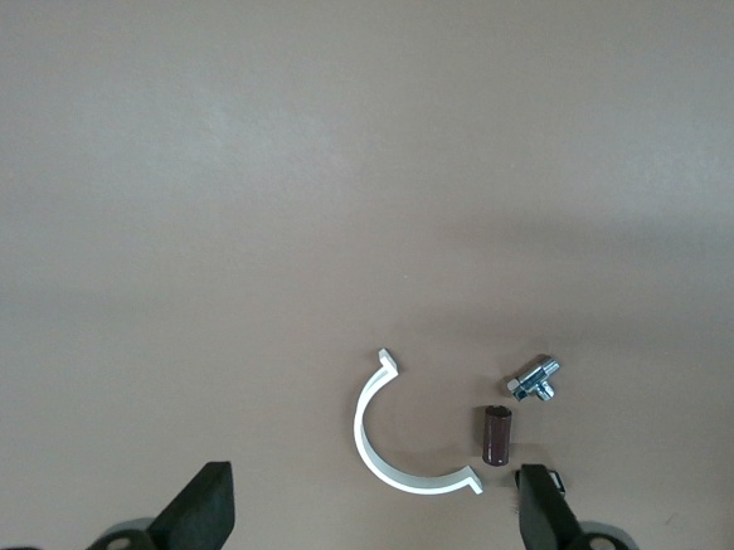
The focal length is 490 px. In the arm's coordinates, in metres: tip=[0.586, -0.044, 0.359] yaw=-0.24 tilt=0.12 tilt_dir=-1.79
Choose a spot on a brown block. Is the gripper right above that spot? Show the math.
Brown block: at (496, 436)
Going straight down, the gripper lands at: (395, 295)
Offset right in the picture ~ 0.107 m
Offset up in the picture ~ -0.157 m
Picture right, in the arm's axes = (cos(yaw), sin(yaw)) = (cos(-0.24), sin(-0.24)) = (0.971, -0.238)
Picture up, in the arm's axes = (-sin(yaw), cos(yaw)) = (0.238, 0.971)
Move = offset right * picture right + offset up * picture up = 0.107 * (0.971, -0.238) + (-0.157) * (0.238, 0.971) = (0.067, -0.178) m
Goal = tip + move = (0.586, -0.044) + (0.067, -0.178) = (0.653, -0.222) m
Distance to move = sqrt(0.067**2 + (-0.178)**2) = 0.190 m
Lined up (within 0.02 m)? 0.190 >= 0.02, so no
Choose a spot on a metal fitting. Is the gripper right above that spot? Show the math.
Metal fitting: at (536, 380)
Going straight down, the gripper lands at: (395, 295)
Offset right in the picture ~ 0.151 m
Offset up in the picture ~ -0.094 m
Picture right, in the arm's axes = (cos(yaw), sin(yaw)) = (cos(-0.24), sin(-0.24)) = (0.971, -0.238)
Picture up, in the arm's axes = (-sin(yaw), cos(yaw)) = (0.238, 0.971)
Move = offset right * picture right + offset up * picture up = 0.151 * (0.971, -0.238) + (-0.094) * (0.238, 0.971) = (0.124, -0.127) m
Goal = tip + move = (0.586, -0.044) + (0.124, -0.127) = (0.710, -0.171) m
Distance to move = sqrt(0.124**2 + (-0.127)**2) = 0.177 m
Lined up (within 0.02 m)? 0.177 >= 0.02, so no
